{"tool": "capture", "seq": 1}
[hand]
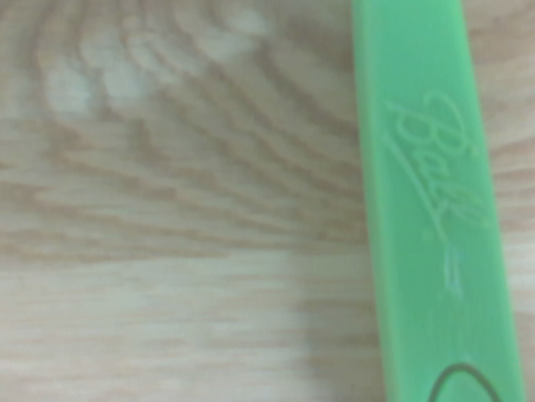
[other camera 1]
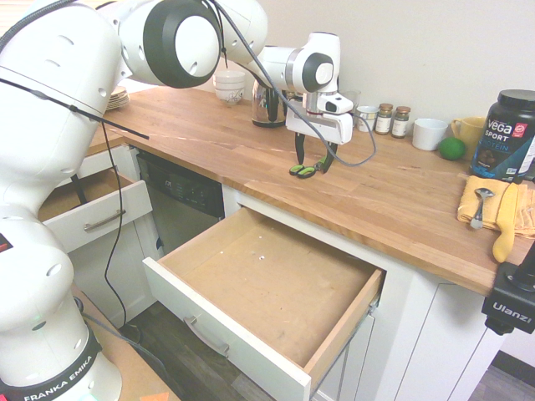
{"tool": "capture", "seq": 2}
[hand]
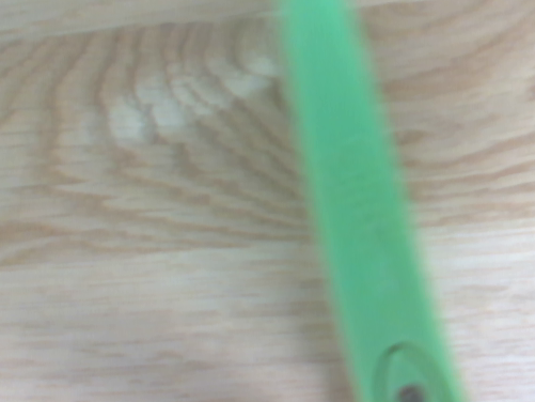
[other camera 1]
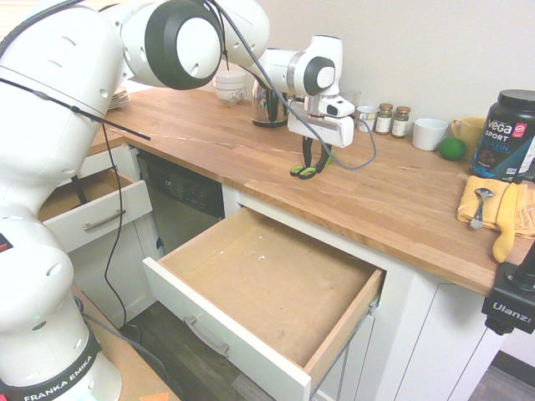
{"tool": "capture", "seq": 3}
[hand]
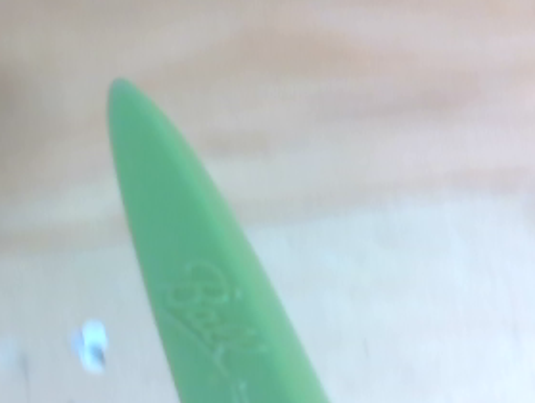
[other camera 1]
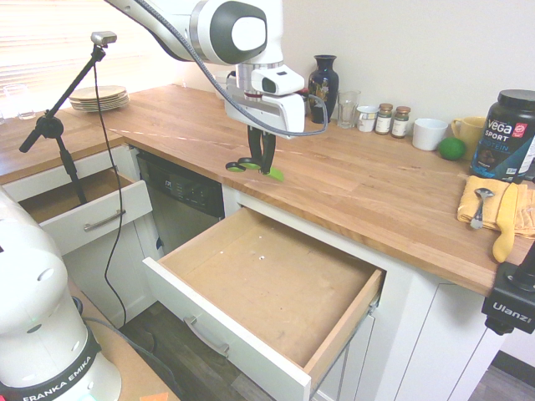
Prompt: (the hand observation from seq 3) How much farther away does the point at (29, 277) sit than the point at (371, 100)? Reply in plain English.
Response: My estimate is 18.8 centimeters.

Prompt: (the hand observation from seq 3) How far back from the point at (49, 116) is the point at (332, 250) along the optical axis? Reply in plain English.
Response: The point at (332, 250) is 21.7 centimeters farther back.

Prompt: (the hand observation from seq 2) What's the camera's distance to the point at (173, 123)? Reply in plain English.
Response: The depth is 14.3 centimeters.

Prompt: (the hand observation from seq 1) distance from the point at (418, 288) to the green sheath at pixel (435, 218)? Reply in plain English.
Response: Roughly 1.0 centimeters.

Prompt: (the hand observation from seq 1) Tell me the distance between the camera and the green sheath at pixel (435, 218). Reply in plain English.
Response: The camera is 12.4 centimeters from the green sheath at pixel (435, 218).

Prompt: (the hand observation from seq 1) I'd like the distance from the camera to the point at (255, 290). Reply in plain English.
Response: The depth is 14.3 centimeters.

